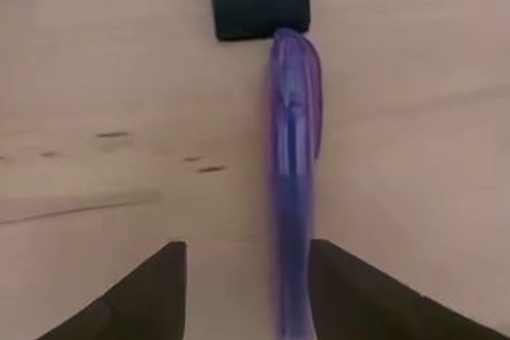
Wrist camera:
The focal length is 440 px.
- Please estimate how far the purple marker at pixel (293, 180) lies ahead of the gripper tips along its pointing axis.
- about 1.5 centimetres
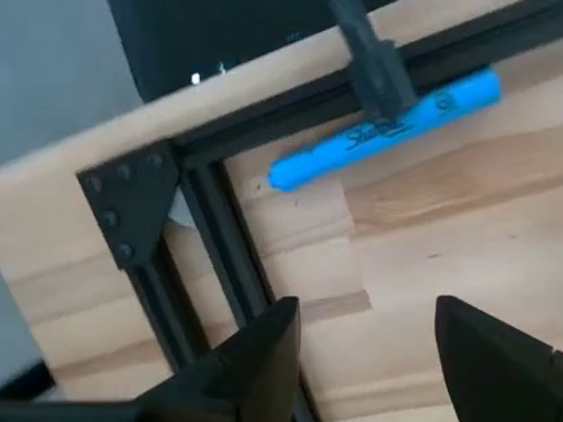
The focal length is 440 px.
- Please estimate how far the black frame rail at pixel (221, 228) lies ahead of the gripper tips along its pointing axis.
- about 12.8 centimetres
